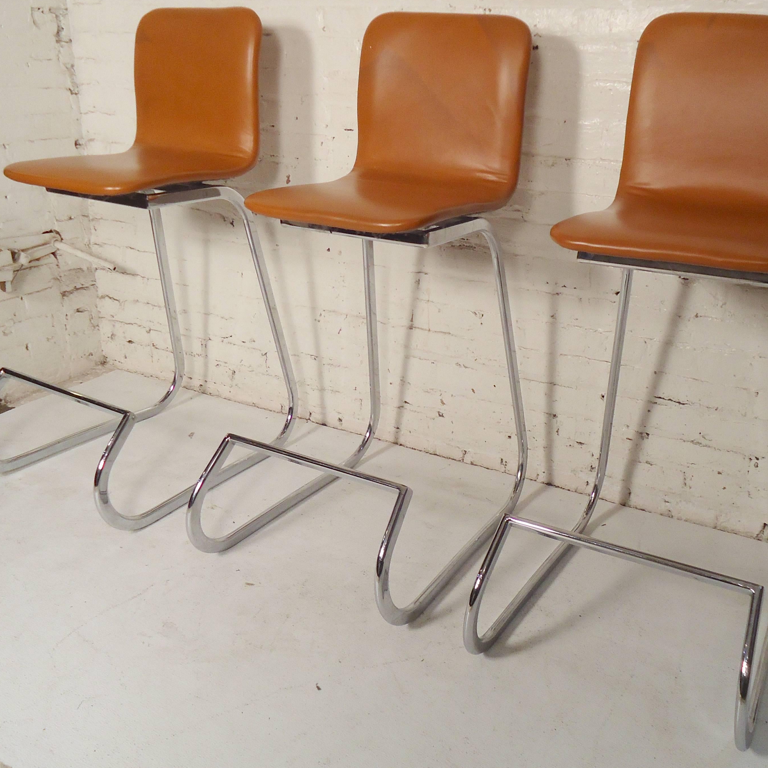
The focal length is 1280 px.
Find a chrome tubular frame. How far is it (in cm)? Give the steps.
Location: (581, 540)
Opposite edges: (732, 275), (736, 744)
Apparent size = √((736 − 732)² + (744 − 275)²) = 469 px
Actual size ≈ 65.5 cm
Depth = focal length × actual size / apparent size = 1280 × 65.5 / 469 = 178.8 cm
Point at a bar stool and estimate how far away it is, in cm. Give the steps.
Location: (719, 223)
Opposite edges: (736, 744), (758, 19)
Apparent size = √((758 − 736)² + (744 − 19)²) = 725 px
Actual size ≈ 103.2 cm
Depth = focal length × actual size / apparent size = 1280 × 103.2 / 725 = 182.2 cm
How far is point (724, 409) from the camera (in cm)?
210.2
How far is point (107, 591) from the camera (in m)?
1.960
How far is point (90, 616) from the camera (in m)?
1.899
